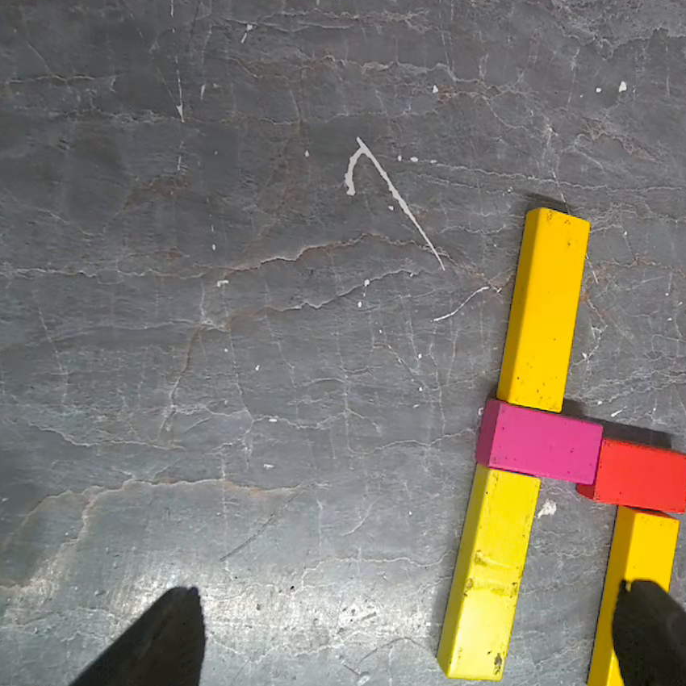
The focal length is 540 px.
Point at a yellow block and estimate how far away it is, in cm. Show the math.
Position in the image: (501, 512)
Edge pixels: (456, 569), (520, 582)
Apparent size = sqrt((520 - 456)**2 + (582 - 569)**2) = 65 px
Physical size ~ 3.2 cm
Depth = focal length * physical size / apparent size = 540 * 3.2 / 65 = 26.6 cm
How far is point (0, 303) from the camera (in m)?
0.20
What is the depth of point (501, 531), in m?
0.25
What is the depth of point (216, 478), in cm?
22.7
